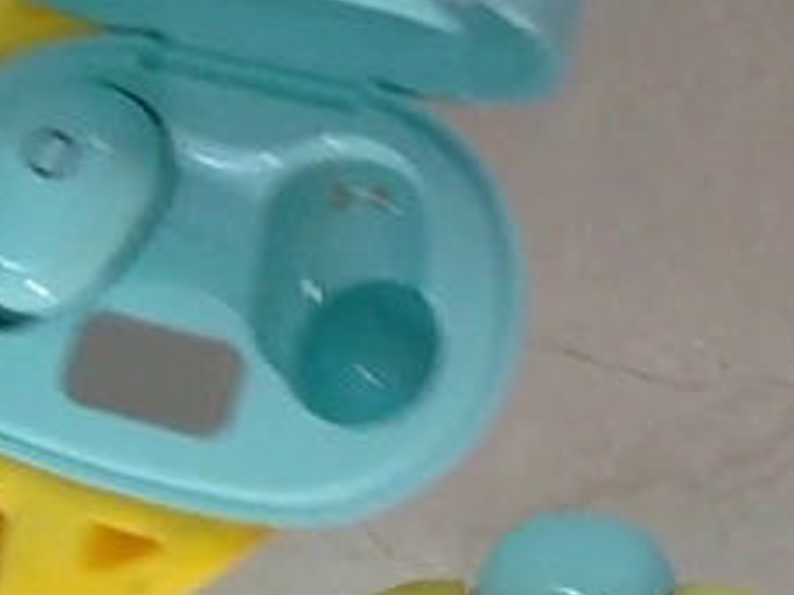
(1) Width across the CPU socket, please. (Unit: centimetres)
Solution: Not in view
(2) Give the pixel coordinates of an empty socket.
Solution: (362,299)
